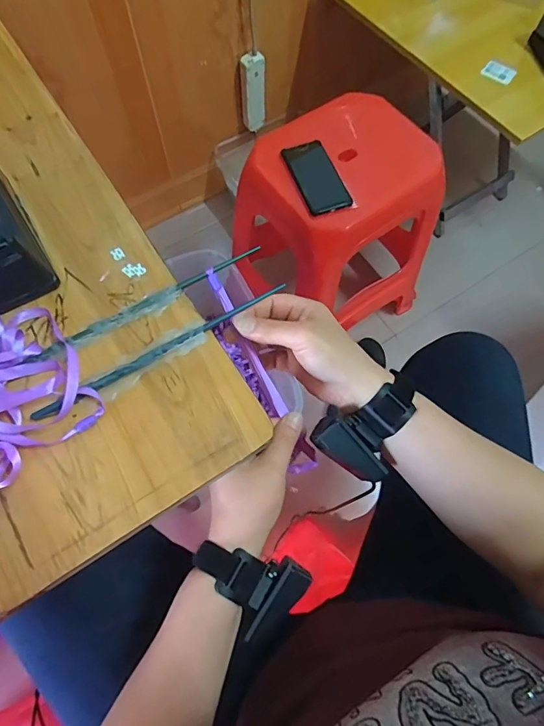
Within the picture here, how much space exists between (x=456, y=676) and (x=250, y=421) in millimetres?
207

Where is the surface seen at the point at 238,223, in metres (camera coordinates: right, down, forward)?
(-0.078, -0.328, 1.012)

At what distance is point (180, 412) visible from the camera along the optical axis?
0.353m

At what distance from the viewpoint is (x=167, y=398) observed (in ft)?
1.173

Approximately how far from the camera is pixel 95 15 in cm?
80.5

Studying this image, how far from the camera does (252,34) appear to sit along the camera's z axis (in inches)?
39.91

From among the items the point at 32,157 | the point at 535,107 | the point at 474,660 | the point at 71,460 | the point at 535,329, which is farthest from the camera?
the point at 535,329

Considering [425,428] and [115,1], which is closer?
[425,428]

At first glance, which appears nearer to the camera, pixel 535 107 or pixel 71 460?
pixel 71 460

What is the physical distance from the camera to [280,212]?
0.777 metres

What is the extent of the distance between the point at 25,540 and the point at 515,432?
1.837ft

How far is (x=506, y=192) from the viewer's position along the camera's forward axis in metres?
1.377

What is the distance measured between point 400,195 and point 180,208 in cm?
76.0

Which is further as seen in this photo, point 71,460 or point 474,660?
point 71,460

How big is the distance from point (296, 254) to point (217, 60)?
1.936 ft

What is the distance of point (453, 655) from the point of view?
256 mm

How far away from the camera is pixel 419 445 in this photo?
371 millimetres

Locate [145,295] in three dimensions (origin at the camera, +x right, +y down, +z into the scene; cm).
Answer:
(-11.6, -6.2, 39.7)

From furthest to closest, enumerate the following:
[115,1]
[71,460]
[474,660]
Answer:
1. [115,1]
2. [71,460]
3. [474,660]

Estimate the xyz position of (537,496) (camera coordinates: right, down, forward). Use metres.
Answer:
(0.208, 0.105, 0.339)

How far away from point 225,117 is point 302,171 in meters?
0.544

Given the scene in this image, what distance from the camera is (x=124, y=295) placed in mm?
395

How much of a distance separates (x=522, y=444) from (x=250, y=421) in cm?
40.6
